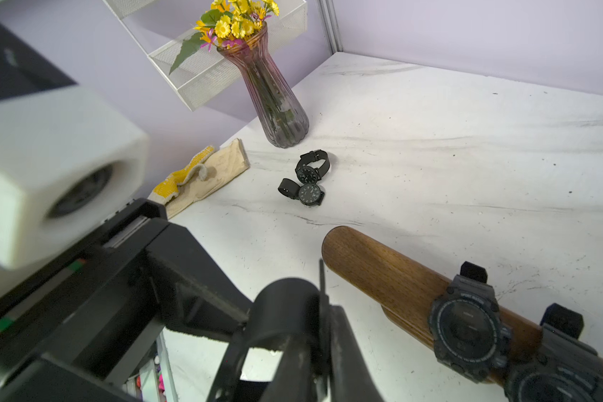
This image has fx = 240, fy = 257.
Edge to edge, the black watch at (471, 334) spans 5.0 centimetres.
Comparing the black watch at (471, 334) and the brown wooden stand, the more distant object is the brown wooden stand.
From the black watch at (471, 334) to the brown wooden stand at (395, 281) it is 6.5 centimetres.
